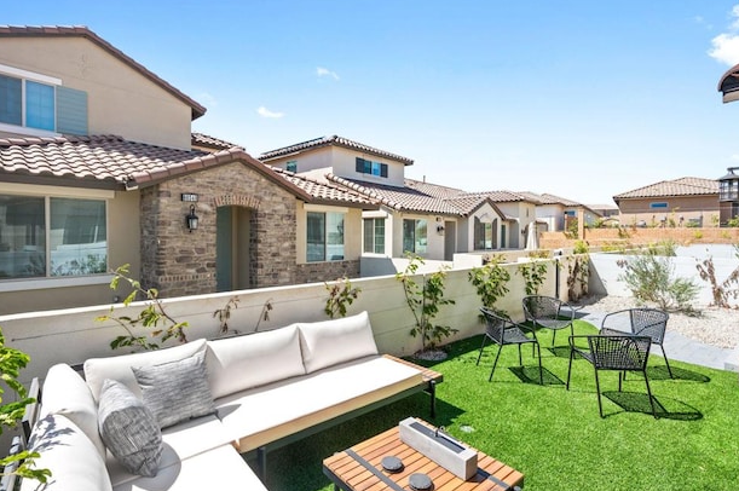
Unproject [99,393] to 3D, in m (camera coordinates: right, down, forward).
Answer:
(-2.36, 1.30, 3.28)

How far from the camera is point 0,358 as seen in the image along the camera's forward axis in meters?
2.11

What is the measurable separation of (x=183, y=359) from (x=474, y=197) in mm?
23956

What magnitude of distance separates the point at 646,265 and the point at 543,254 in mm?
2987

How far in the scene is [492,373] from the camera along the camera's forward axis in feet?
20.0

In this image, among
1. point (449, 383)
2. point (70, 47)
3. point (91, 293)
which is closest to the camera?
point (449, 383)

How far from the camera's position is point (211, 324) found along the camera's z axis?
4.74 m

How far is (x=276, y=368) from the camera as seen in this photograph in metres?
4.48

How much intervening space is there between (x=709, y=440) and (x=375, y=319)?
4605 mm

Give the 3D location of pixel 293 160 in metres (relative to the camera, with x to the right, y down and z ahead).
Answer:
(-4.43, -4.97, 21.84)

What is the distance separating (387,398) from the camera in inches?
179

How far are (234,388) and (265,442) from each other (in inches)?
34.8

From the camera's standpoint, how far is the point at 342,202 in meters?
12.2

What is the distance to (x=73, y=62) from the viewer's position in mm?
10081

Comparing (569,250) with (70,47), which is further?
(569,250)

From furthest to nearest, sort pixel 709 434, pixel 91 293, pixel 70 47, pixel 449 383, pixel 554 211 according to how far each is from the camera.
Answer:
pixel 554 211, pixel 70 47, pixel 91 293, pixel 449 383, pixel 709 434

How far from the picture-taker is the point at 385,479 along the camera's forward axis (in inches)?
111

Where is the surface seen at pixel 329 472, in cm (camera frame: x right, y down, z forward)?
(-32, 183, 300)

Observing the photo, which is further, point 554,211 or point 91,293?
point 554,211

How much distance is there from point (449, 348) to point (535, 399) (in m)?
2.39

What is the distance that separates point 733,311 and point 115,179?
15922mm

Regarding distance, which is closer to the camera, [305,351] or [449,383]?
[305,351]

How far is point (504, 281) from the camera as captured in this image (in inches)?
358
